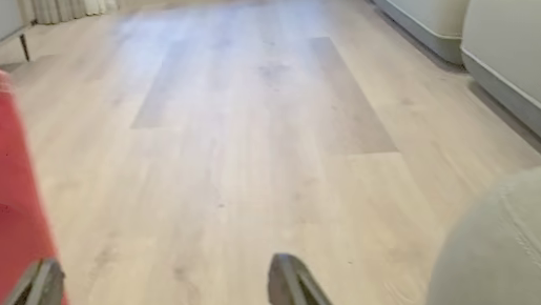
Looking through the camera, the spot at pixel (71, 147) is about 1.55 m away.
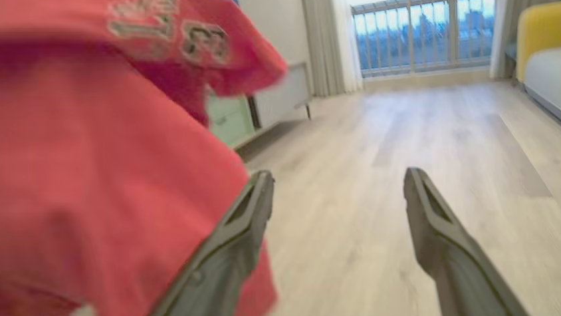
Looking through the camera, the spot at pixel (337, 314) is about 0.86 m away.
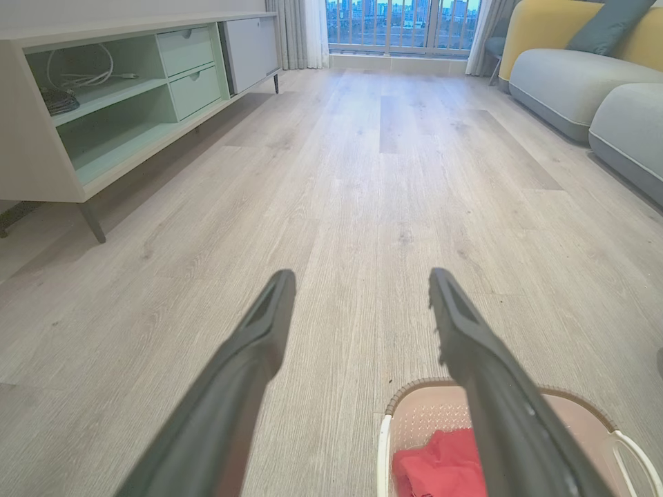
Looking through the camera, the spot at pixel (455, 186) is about 1.29 m away.
